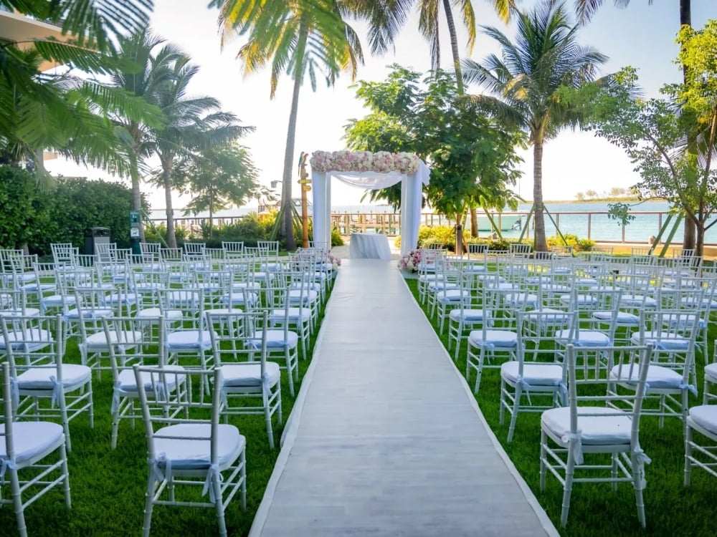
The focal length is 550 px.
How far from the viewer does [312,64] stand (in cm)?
71

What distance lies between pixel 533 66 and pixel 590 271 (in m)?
10.1

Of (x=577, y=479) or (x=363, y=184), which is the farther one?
(x=363, y=184)

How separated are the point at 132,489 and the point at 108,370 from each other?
2.44m

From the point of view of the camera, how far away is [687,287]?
229 inches

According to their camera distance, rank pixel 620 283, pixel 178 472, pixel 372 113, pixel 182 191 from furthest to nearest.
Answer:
pixel 182 191, pixel 372 113, pixel 620 283, pixel 178 472

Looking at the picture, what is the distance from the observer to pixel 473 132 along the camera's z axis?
14.8m

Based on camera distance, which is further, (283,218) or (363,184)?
(283,218)

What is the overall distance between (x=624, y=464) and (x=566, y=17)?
15.5 metres

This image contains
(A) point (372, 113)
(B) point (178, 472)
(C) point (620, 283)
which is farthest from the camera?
(A) point (372, 113)

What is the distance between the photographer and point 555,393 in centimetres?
381

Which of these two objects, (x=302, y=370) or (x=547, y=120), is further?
(x=547, y=120)

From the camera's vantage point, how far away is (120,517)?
105 inches

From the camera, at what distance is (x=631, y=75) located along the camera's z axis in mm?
9922

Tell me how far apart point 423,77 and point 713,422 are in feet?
45.3

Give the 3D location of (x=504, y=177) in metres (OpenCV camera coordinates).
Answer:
(4.06, -2.52, 15.34)

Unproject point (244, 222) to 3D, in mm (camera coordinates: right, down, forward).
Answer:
(-3942, -1604, 19125)

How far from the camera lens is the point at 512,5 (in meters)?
17.1

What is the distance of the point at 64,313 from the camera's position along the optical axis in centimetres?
544

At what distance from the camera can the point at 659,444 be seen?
350 cm

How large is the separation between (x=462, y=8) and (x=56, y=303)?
15.9 m

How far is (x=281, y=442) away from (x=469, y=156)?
12.0 meters

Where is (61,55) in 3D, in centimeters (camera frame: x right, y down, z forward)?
(-50, -36, 93)
